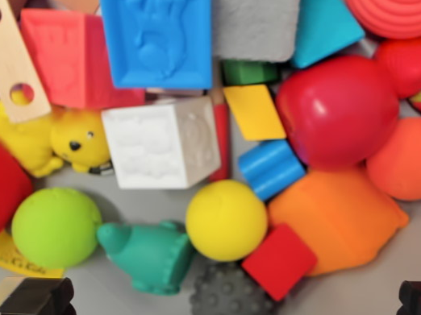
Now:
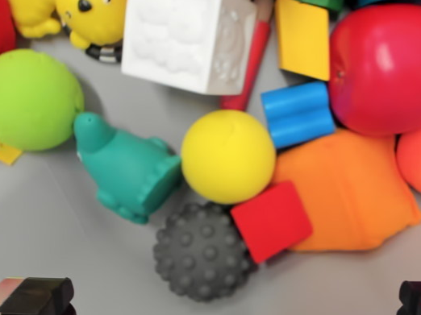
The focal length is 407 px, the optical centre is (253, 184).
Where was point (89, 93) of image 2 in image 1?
[102, 203]
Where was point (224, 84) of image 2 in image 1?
[203, 168]
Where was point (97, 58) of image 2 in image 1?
[99, 174]
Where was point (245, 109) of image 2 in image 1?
[230, 176]
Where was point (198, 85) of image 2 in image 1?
[180, 182]
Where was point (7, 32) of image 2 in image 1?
[23, 181]
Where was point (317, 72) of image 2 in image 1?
[274, 133]
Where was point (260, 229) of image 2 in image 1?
[272, 271]
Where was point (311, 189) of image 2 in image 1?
[303, 226]
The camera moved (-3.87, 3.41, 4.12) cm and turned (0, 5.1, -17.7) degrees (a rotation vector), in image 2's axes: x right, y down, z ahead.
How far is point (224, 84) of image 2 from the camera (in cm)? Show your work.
In image 1: (203, 168)
Lens distortion: small
Corrected for the turn = (203, 168) rotated by (0, -5.1, 17.7) degrees = (174, 148)
Parallax in y = 148 - 84 = 64 px
Pixels from centre = 148 - 184 = -36 px
Depth = (focal length · move down - pixels from centre · move ahead) / parallax = (407 · 3.41 - (-36) · 4.12) / 64 = (1387.87 - (-148.32)) / 64 = 1536.19 / 64 = 24.0 cm
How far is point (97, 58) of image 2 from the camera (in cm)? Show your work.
In image 1: (99, 174)
Lens distortion: small
Corrected for the turn = (99, 174) rotated by (0, -5.1, 17.7) degrees = (68, 120)
Parallax in y = 120 - 58 = 62 px
Pixels from centre = 120 - 184 = -64 px
Depth = (focal length · move down - pixels from centre · move ahead) / parallax = (407 · 3.41 - (-64) · 4.12) / 62 = (1387.87 - (-263.68)) / 62 = 1651.55 / 62 = 26.6 cm
